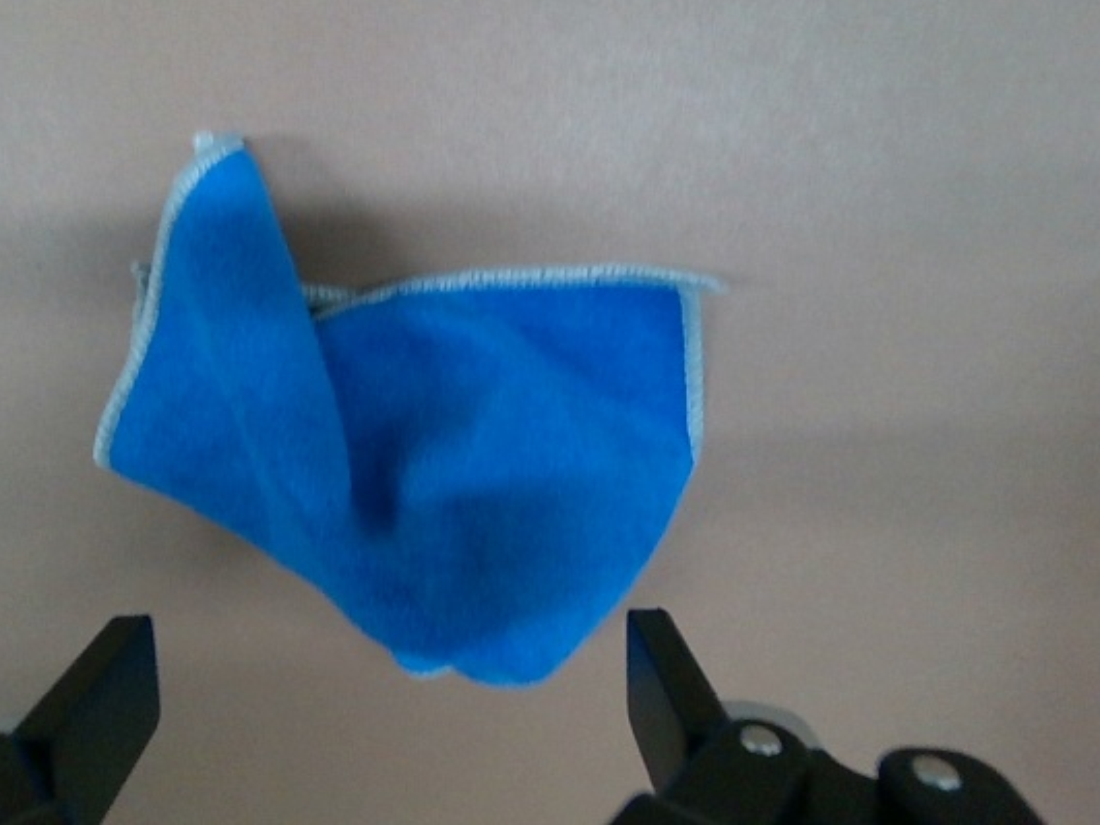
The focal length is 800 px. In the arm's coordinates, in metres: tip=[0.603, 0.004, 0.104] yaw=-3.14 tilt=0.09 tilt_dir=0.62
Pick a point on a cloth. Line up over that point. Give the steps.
Cloth: at (464, 451)
Going straight down, the gripper lands at: (425, 494)
Error right in the image ≈ 0.011 m
Error up in the image ≈ 0.011 m
Image right, in the arm's axes = (cos(yaw), sin(yaw)) = (cos(-3.14), sin(-3.14)) = (-1.000, -0.002)
Image up, in the arm's axes = (-sin(yaw), cos(yaw)) = (0.002, -1.000)
Move = error right · image right + error up · image up = 0.011 · (-1.000, -0.002) + 0.011 · (0.002, -1.000) = (-0.011, -0.011) m
Goal = tip + move = (0.603, 0.004) + (-0.011, -0.011) = (0.592, -0.007) m
Distance to move = √((-0.011)² + (-0.011)²) = 0.016 m
Already lined up (within 0.02 m)? 0.016 < 0.02, so yes
